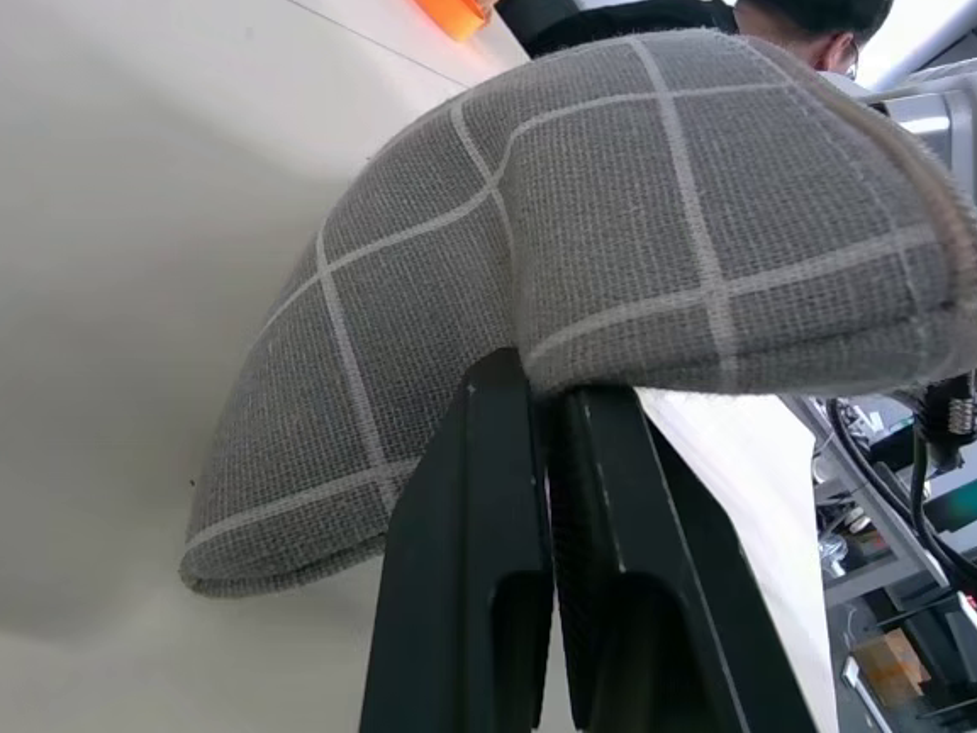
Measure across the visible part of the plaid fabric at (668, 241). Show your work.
Real size ≈ 10.7 cm
Edges: (239, 380), (928, 158)
Size in the image = √((928 − 239)² + (380 − 158)²) = 724 px
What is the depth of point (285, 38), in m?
0.309
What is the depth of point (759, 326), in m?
0.077
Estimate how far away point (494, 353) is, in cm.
8.7
